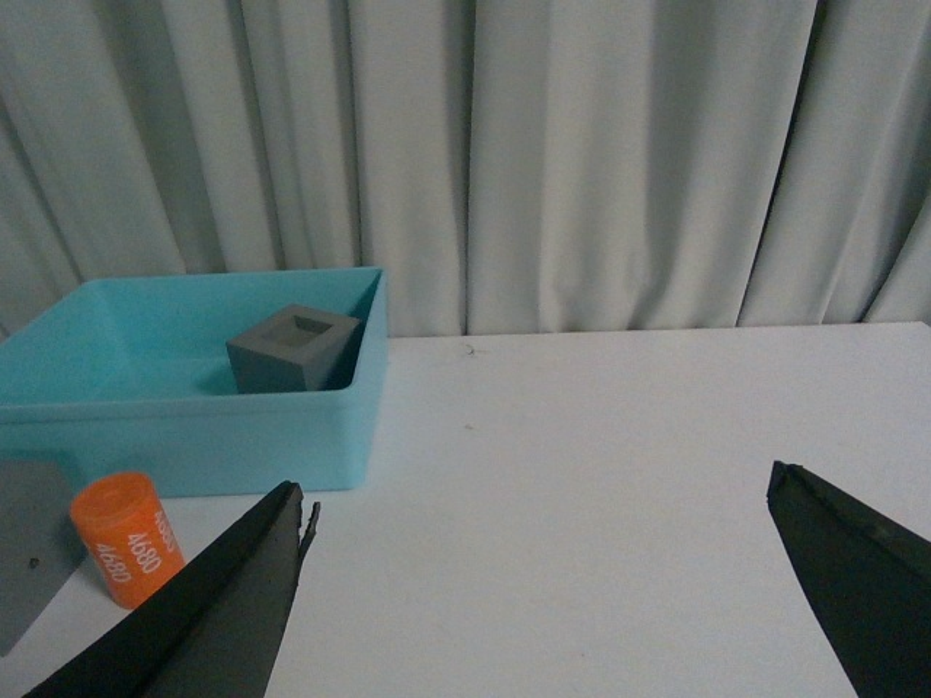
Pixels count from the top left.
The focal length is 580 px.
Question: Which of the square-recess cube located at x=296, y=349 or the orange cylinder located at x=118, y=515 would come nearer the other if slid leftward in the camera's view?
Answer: The square-recess cube.

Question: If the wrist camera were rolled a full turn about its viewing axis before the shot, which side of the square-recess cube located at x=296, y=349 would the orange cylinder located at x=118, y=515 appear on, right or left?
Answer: Left.

